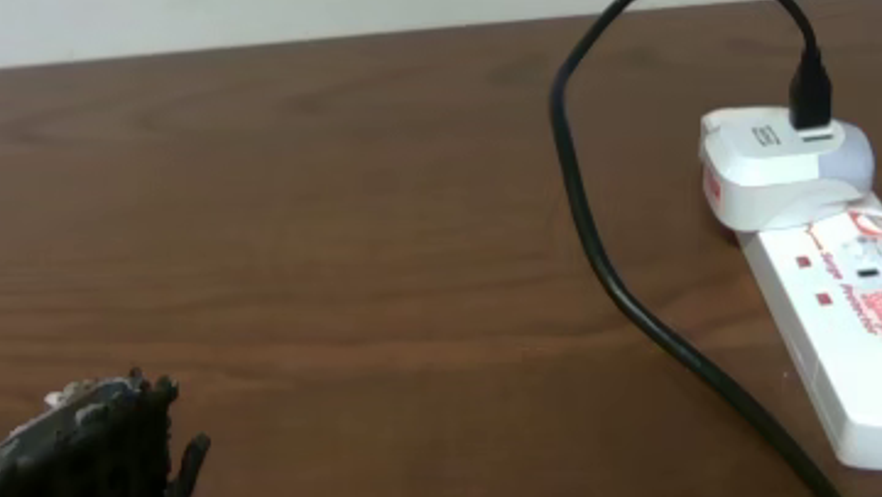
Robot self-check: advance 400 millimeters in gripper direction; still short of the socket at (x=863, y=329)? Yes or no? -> No
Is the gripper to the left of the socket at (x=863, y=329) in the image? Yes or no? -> Yes
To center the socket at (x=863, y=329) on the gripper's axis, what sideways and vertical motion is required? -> 116 millimeters to the right and 107 millimeters down
